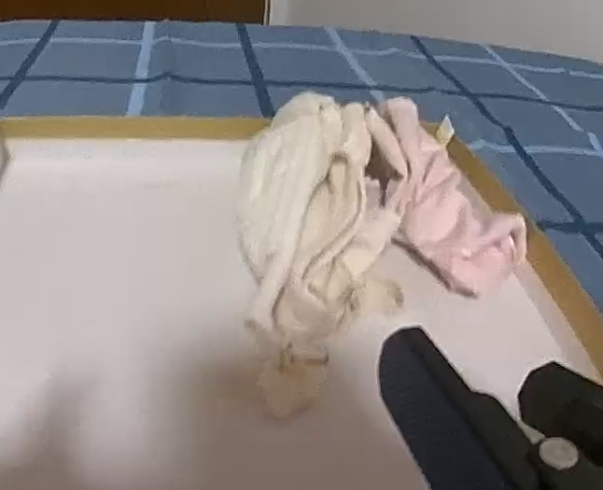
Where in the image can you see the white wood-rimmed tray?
[119, 279]
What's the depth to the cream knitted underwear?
That's 25.2 centimeters.
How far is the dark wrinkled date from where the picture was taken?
No dark wrinkled date in view, so I can't say.
